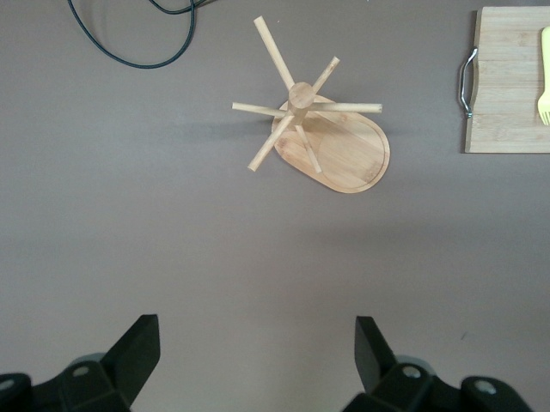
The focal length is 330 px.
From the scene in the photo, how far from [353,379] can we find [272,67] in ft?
2.045

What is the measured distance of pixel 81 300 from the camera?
65.0 centimetres

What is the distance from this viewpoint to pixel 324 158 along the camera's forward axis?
1.951ft

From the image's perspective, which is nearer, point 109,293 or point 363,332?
point 363,332

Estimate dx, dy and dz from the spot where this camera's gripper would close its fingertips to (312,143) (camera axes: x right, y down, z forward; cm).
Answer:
(7.2, -17.9, 42.7)

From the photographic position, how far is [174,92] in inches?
23.13

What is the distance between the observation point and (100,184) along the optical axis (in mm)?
614

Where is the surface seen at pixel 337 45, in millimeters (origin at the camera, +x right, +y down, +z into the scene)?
(103, -285, 573)

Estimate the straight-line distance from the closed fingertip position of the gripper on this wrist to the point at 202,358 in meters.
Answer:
0.574

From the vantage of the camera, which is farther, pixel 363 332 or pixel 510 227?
pixel 510 227

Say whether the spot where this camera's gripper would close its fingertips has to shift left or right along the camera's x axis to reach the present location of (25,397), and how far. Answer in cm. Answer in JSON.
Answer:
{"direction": "left", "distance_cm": 6.4}

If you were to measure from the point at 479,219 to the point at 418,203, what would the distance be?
120 mm

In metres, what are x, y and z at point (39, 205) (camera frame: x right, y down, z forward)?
(-0.447, -0.008, 0.620)

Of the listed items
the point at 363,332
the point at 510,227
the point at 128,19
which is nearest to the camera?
the point at 363,332

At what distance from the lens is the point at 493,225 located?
61.9cm

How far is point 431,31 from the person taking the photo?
0.568m

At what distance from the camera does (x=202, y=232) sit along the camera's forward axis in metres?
0.627

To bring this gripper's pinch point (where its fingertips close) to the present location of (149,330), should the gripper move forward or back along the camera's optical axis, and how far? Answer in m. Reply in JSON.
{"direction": "back", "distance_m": 0.024}

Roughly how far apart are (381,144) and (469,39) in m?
0.233

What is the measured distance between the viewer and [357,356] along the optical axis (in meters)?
0.146

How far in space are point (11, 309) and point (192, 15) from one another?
0.659 m

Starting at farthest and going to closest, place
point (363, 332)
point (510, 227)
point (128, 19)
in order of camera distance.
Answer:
point (510, 227), point (128, 19), point (363, 332)

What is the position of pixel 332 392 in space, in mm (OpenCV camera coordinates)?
(111, 375, 677)

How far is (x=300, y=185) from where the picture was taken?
0.612 metres

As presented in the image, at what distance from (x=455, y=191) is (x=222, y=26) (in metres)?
0.511

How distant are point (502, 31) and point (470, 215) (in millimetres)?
316
